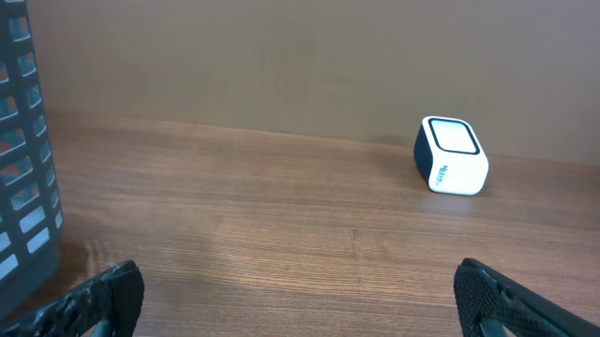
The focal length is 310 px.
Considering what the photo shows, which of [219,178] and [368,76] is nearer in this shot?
[219,178]

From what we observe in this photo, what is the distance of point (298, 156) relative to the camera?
21.13 inches

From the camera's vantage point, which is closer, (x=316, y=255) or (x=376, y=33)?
(x=316, y=255)

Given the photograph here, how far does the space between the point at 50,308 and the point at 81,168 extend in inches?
17.82

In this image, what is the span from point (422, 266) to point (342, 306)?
0.113m

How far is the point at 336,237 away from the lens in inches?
14.45

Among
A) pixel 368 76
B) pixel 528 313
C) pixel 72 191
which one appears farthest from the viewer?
pixel 368 76

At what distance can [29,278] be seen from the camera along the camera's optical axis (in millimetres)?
250

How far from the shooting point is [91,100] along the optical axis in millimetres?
595

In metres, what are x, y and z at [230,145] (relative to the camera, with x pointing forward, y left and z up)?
(0.545, 0.127, 0.042)

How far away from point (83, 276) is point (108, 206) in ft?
0.360

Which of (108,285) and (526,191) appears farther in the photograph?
(526,191)

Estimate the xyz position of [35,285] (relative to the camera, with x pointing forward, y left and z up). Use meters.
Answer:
(0.260, 0.229, -0.101)

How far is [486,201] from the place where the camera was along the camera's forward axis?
472mm

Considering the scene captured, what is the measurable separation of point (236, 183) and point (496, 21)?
511 mm

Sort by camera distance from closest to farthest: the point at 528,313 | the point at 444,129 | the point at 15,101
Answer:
the point at 528,313, the point at 15,101, the point at 444,129

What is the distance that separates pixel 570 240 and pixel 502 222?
0.281ft

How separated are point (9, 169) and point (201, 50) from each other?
1.307ft

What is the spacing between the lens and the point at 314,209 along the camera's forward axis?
409mm

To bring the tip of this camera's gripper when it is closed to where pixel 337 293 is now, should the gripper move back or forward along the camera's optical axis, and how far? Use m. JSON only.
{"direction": "forward", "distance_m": 0.200}

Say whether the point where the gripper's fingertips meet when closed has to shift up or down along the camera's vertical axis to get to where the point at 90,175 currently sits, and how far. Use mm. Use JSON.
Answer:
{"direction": "up", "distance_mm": 25}

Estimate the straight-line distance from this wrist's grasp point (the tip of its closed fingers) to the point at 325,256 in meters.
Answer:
0.251

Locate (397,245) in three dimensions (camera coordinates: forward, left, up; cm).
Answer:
(36.5, -11.6, -9.2)

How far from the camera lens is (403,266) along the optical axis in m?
0.336

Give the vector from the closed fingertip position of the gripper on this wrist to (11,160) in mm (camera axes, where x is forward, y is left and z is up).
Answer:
(112, 199, 40)

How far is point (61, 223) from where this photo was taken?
0.274 metres

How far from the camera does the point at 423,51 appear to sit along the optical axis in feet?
1.774
